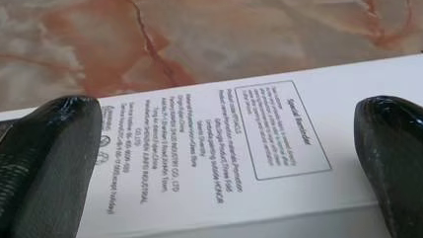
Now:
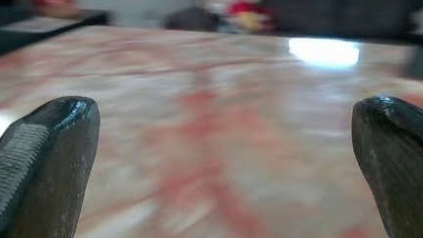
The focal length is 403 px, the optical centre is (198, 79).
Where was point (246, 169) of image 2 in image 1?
[198, 33]
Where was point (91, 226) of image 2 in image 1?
out of view
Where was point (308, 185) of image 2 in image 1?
[282, 34]
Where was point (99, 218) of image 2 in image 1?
hidden
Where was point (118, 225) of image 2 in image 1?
hidden
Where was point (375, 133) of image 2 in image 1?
on the gripper
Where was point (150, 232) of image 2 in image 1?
hidden
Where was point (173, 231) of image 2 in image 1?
hidden
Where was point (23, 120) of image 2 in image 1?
on the gripper
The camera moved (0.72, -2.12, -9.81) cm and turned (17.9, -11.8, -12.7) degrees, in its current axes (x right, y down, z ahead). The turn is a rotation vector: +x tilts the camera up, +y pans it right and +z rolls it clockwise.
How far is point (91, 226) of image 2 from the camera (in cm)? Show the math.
In image 1: out of view, so can't triangulate
Depth by eye ~ 27.1 cm
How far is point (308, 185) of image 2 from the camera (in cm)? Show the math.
In image 1: (282, 34)
Lens distortion: small
Corrected for the turn = (282, 34) rotated by (-17.9, 11.8, 12.7) degrees = (371, 194)
Shift in x = 371 - 308 = 63 px
Pixels from centre = 371 - 198 = 173 px
Depth = (focal length * move right - pixels from centre * move ahead) / shift = (403 * 0.72 - 173 * (-9.81)) / 63 = (290.16 - (-1697.13)) / 63 = 1987.29 / 63 = 31.5 cm
